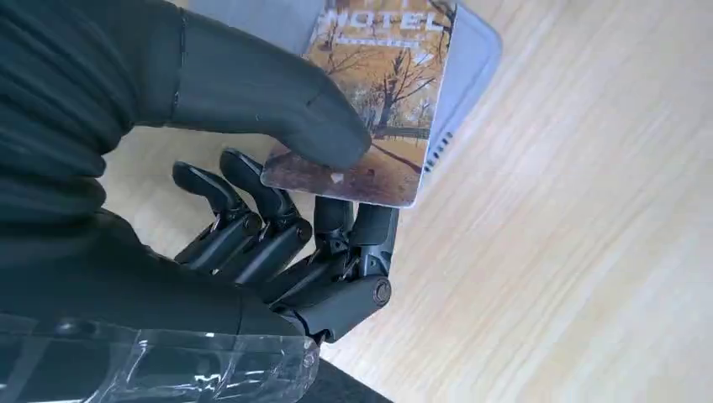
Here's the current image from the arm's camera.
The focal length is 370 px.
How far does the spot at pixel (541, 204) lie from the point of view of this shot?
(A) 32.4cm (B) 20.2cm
(B)
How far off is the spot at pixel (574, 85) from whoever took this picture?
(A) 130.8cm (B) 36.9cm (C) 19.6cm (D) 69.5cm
(C)
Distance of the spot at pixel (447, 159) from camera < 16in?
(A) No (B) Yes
(B)
